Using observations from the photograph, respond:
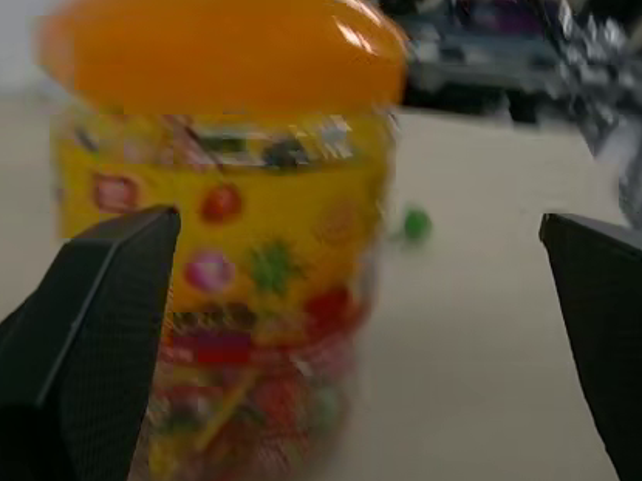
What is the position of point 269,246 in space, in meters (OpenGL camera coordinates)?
(-0.017, -0.002, -0.208)

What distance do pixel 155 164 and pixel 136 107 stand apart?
0.063ft

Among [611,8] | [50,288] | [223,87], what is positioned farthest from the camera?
[611,8]

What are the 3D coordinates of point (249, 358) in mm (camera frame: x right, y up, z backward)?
(-26, -43, -230)

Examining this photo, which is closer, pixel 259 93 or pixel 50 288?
pixel 50 288

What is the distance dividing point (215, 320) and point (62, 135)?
0.08 metres

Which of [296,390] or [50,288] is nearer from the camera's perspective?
[50,288]

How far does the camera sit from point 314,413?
0.26 m

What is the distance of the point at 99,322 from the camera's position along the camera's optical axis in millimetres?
68

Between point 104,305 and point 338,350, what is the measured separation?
190 mm

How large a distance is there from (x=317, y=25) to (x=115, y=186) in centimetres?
8.5

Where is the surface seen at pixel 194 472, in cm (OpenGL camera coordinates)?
(-5.3, -9.6, -26.1)

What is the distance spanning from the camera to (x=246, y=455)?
25.7cm

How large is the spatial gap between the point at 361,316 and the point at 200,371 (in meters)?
0.07

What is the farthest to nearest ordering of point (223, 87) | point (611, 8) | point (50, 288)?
1. point (611, 8)
2. point (223, 87)
3. point (50, 288)

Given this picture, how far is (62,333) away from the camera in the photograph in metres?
0.06

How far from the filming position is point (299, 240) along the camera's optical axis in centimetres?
21.0

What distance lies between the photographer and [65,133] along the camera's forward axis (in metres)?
0.21

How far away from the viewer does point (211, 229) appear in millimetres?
202

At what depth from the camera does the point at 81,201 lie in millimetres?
211

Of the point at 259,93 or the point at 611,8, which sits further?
the point at 611,8

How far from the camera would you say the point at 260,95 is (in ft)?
0.61
